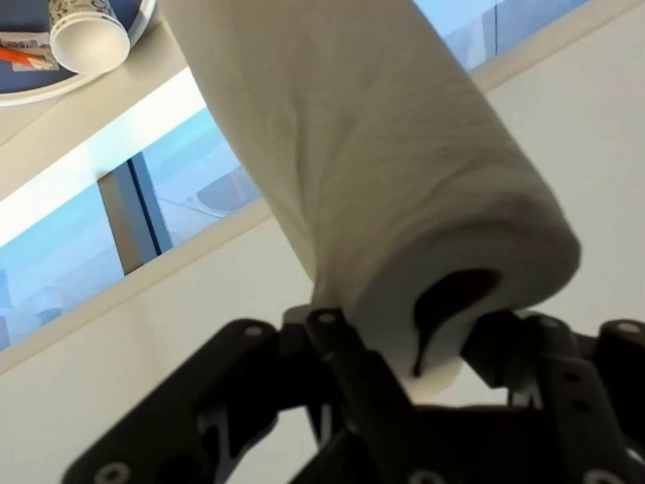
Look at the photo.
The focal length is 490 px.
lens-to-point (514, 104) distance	661mm
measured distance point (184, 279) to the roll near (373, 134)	703mm
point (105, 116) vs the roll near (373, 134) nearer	the roll near (373, 134)
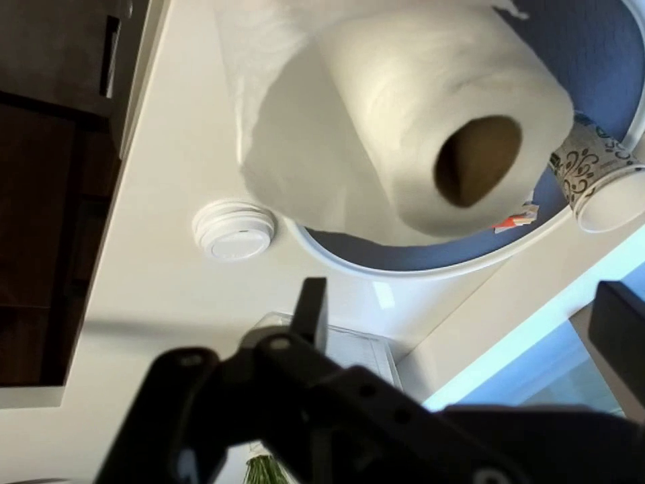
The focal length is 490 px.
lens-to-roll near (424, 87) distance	174mm
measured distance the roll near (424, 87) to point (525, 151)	55mm
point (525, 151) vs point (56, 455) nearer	point (525, 151)
